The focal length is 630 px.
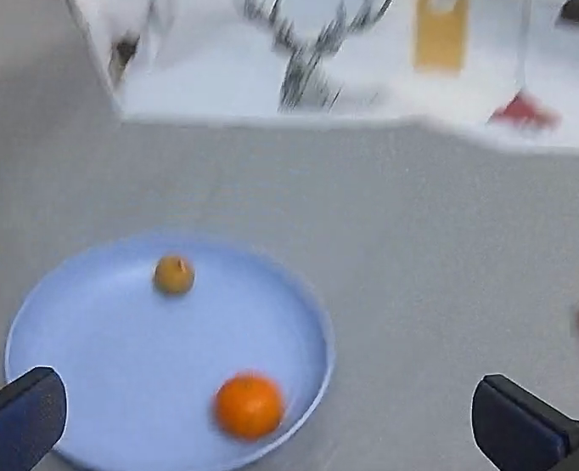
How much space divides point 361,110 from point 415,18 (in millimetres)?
140

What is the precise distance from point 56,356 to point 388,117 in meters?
0.415

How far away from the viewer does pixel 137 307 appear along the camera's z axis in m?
0.411

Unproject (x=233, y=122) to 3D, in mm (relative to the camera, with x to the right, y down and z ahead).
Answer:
(-56, -114, 635)

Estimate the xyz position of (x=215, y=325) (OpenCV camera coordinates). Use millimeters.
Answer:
(-48, 58, 405)

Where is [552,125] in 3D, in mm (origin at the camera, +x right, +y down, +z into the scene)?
(288, -119, 647)

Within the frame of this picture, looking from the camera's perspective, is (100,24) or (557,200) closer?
(557,200)

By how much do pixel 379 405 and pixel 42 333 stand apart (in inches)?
8.34

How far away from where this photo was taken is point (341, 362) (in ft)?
1.293

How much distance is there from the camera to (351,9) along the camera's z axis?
0.694 metres

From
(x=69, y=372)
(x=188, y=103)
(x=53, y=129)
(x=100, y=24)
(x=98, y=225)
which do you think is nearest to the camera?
(x=69, y=372)

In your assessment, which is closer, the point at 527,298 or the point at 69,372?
the point at 69,372

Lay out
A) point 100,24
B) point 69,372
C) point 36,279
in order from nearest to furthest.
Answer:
point 69,372 < point 36,279 < point 100,24

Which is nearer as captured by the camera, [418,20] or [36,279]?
[36,279]

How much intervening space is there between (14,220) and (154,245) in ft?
0.377

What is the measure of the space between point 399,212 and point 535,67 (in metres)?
0.301

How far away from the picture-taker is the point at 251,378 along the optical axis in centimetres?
34.4

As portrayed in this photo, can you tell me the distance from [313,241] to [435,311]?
0.368ft

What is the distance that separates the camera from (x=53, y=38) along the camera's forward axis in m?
0.530

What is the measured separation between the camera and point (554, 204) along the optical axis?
53.5 centimetres

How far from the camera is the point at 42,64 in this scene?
0.517 metres

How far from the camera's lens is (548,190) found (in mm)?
553

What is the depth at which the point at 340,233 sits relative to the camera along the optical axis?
0.499 metres
